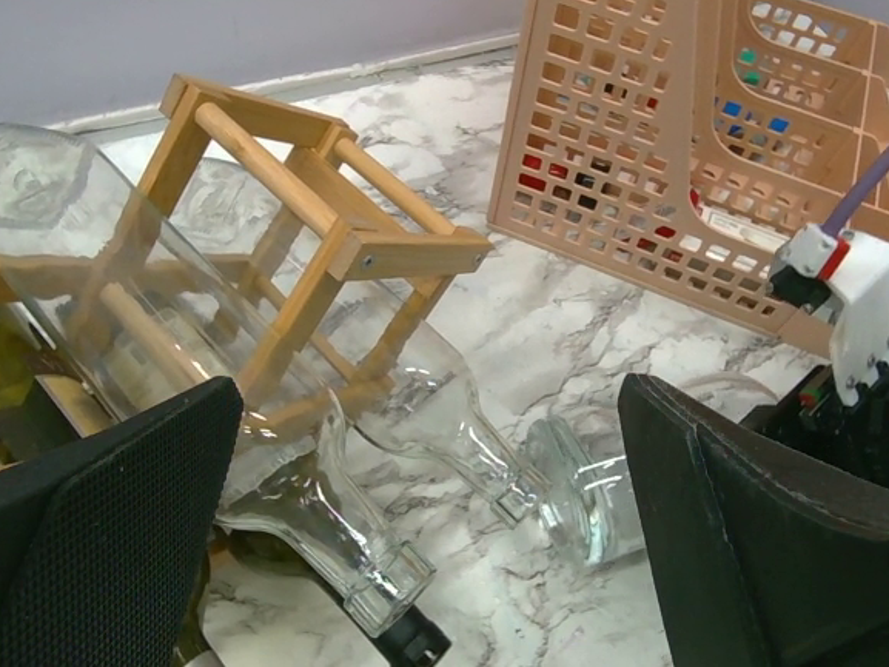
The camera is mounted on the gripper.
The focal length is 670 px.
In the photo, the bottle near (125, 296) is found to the left of the gripper.
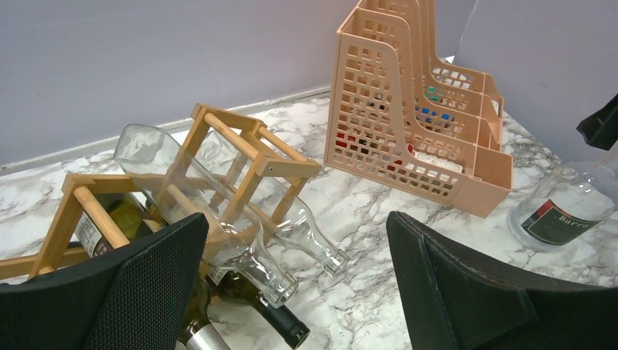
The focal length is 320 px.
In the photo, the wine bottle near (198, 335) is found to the left of the gripper.
